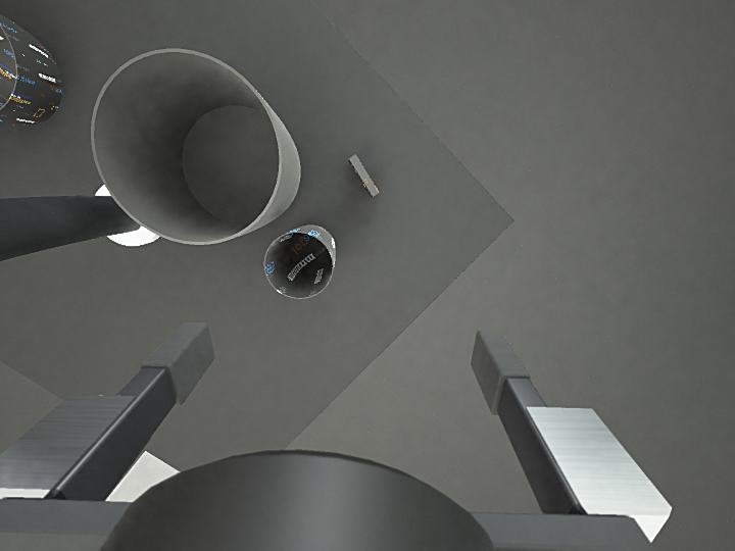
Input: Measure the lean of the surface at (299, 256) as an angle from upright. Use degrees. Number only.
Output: 89
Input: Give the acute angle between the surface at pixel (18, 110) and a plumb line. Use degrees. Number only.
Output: 1
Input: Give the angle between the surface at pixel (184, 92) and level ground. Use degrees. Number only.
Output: 88
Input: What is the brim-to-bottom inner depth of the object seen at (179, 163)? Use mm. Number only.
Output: 149
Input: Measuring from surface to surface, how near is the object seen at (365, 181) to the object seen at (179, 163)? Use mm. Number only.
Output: 66
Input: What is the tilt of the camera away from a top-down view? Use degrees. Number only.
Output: 14
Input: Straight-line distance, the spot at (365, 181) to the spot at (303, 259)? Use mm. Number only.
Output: 152
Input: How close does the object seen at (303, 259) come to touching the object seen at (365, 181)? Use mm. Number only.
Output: 80
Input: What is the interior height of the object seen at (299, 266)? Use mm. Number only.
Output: 125
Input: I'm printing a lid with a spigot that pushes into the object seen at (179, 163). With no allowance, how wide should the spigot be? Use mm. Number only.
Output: 169
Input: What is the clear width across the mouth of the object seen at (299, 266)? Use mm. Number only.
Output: 76
